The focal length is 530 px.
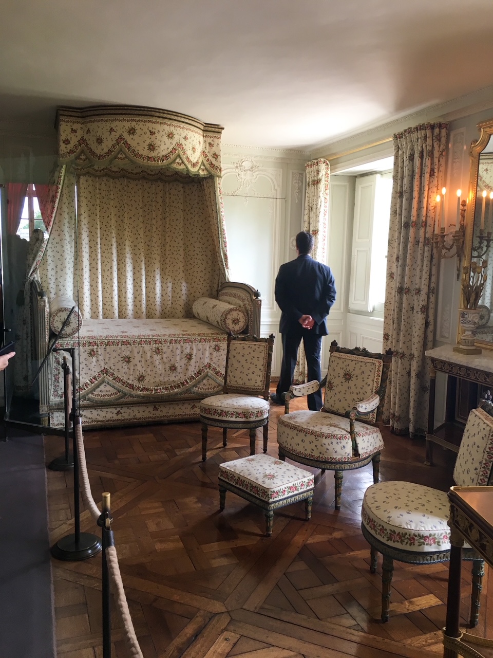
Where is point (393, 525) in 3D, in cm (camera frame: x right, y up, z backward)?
(59, -78, -214)

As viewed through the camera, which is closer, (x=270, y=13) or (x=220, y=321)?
(x=270, y=13)

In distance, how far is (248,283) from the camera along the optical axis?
6.21 m

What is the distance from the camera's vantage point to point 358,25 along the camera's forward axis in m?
2.77

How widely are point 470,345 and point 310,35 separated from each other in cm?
227

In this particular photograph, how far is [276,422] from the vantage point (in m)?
4.81

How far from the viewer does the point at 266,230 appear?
20.2 ft

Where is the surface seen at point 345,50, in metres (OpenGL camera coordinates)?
(0.58, 1.62, -3.11)

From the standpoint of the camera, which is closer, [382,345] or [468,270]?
[468,270]

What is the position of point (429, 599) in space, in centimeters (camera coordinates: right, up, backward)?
(79, -117, -231)

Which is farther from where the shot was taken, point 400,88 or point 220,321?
point 220,321

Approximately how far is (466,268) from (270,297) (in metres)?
2.69

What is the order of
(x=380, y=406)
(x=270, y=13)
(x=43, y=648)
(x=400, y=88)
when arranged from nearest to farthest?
(x=43, y=648) < (x=270, y=13) < (x=380, y=406) < (x=400, y=88)

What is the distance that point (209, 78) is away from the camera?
3682 millimetres

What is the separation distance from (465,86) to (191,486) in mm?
3298

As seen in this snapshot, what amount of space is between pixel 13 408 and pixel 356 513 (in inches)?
109

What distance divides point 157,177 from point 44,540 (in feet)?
12.8

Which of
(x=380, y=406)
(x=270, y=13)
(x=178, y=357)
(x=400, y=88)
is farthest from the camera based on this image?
(x=178, y=357)

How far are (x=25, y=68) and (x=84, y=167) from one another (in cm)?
109

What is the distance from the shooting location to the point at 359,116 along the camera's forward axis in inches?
183

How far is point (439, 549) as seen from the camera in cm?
211

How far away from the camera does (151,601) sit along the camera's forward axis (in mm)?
2213

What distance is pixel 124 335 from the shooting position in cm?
454
